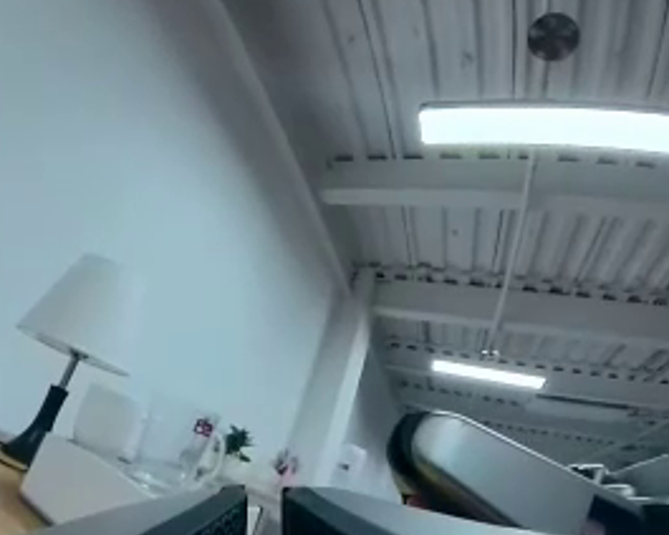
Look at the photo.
The camera's distance to the spot at pixel [82, 124] is greater than its distance to the spot at pixel [162, 473] by 73 cm.
The spot at pixel [329, 329] sits 332 cm from the camera.
The photo places the spot at pixel [425, 359] at a depth of 438 cm.
From the viewpoint of this photo, the spot at pixel [132, 251] is 132 cm away.
In the real scene, the spot at pixel [162, 473] and the spot at pixel [425, 359] are separated by 431 cm, point to point.
Straight-line distance, the spot at pixel [329, 329] to the spot at pixel [132, 251]: 222 cm.
